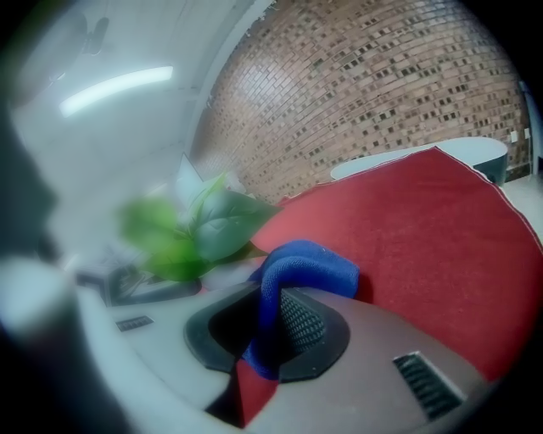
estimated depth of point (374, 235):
0.18 meters
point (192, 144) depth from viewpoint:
2.94 meters
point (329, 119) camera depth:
1.15 meters
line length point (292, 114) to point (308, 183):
0.96 meters
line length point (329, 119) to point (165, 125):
3.59 meters
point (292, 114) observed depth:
1.33 meters
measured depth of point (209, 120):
2.13 meters
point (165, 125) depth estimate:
2.22 meters
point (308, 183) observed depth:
1.79 meters
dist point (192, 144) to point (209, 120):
1.20 meters
